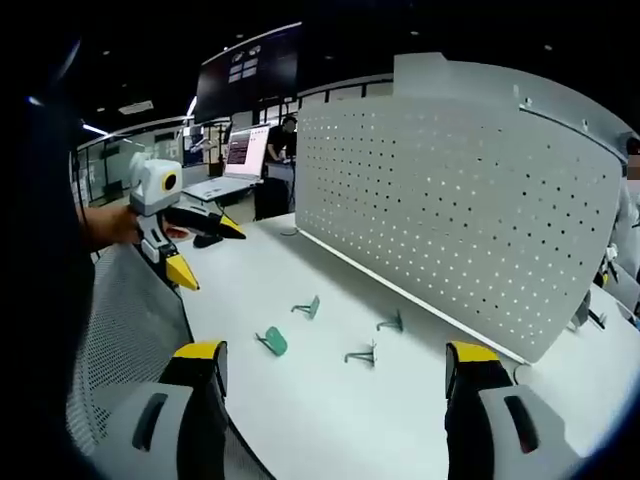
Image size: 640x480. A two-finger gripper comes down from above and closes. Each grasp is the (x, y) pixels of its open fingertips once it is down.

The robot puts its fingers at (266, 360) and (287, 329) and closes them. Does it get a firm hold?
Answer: Yes

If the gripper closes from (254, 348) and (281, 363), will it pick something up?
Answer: No

